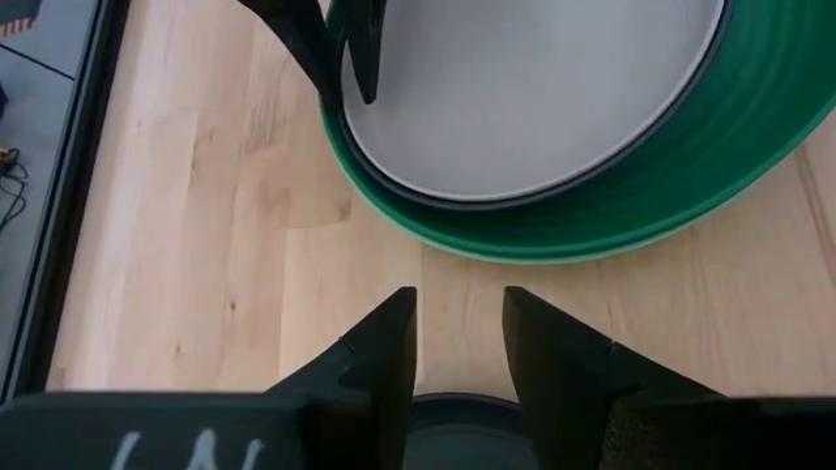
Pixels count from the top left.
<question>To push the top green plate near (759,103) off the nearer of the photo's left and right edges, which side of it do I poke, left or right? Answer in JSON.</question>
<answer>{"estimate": "left"}</answer>
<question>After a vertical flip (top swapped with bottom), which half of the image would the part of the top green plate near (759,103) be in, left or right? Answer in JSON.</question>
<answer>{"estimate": "right"}</answer>
